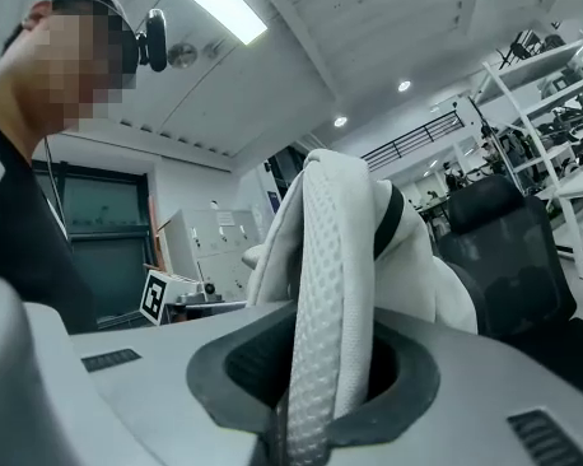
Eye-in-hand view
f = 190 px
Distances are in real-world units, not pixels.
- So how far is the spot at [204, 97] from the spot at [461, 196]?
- 2.32 m
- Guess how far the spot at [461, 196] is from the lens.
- 0.66 m
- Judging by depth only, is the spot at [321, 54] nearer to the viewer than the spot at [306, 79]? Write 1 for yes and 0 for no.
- 1
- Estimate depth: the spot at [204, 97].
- 1.65 m
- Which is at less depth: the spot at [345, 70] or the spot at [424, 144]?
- the spot at [345, 70]
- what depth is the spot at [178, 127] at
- 1.93 m
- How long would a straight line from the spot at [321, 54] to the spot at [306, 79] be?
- 0.35 m
